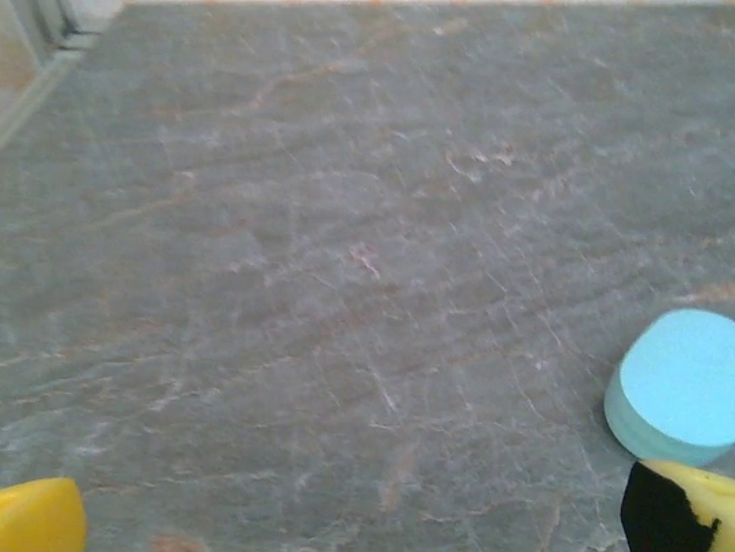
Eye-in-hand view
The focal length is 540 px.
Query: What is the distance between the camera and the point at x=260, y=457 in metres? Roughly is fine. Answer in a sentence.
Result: It's roughly 0.18 m from the lens.
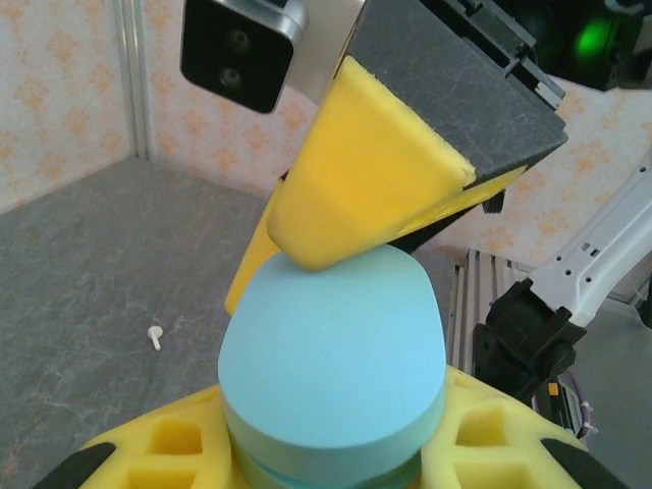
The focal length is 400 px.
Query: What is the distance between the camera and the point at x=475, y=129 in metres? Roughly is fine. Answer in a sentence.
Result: It's roughly 0.08 m from the lens.
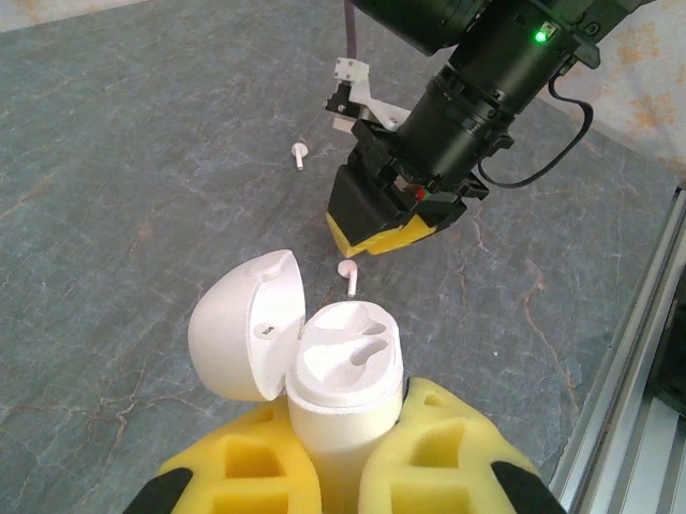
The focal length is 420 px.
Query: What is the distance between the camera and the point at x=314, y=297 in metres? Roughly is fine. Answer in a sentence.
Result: It's roughly 0.34 m from the lens.
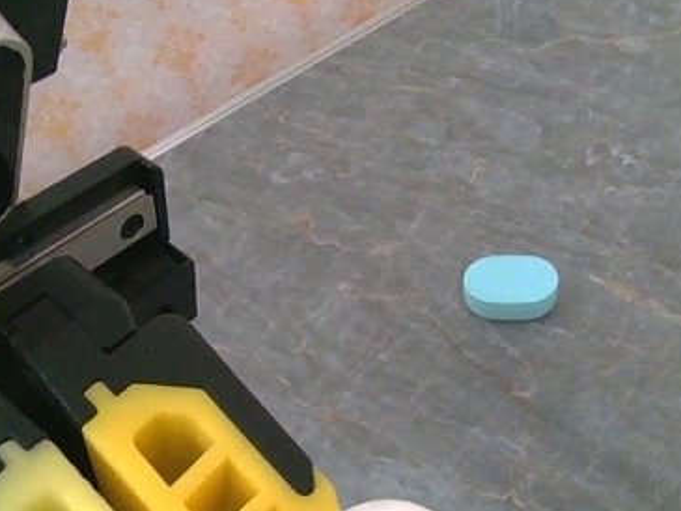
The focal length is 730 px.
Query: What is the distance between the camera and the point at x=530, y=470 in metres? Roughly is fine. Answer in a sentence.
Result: It's roughly 0.42 m from the lens.
